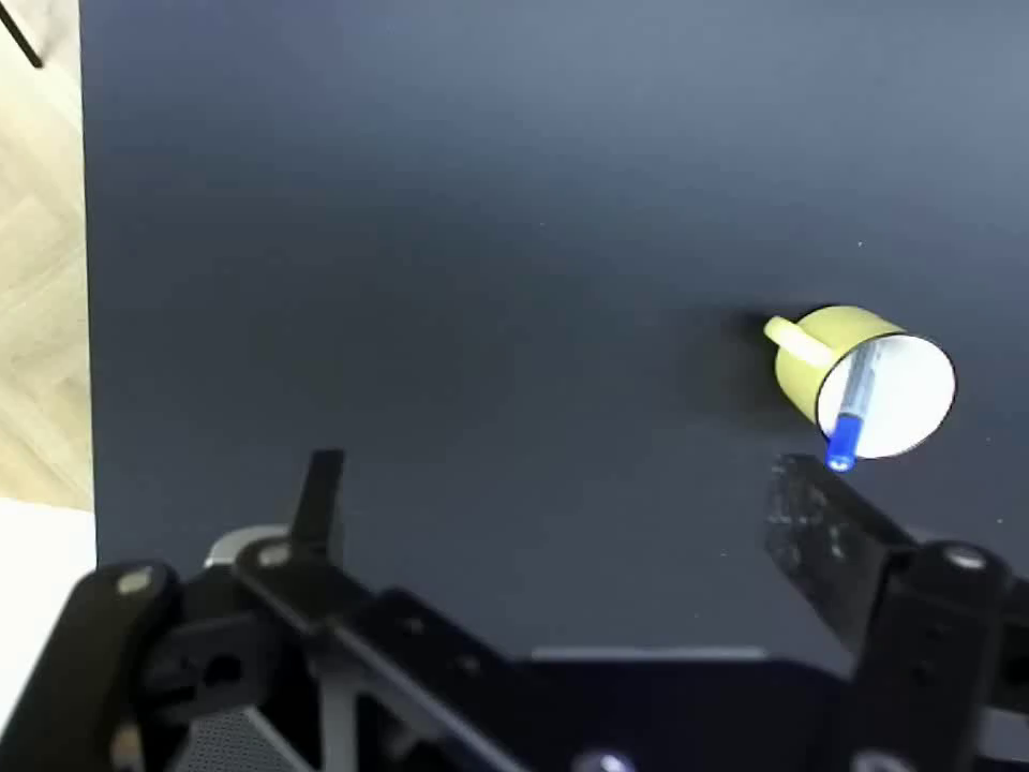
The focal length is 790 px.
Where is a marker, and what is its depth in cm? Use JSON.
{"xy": [843, 446], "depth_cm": 54.5}
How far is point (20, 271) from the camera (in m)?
1.636
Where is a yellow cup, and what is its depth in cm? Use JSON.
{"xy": [819, 339], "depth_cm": 57.3}
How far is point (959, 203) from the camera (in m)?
0.576
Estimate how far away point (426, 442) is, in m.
0.662
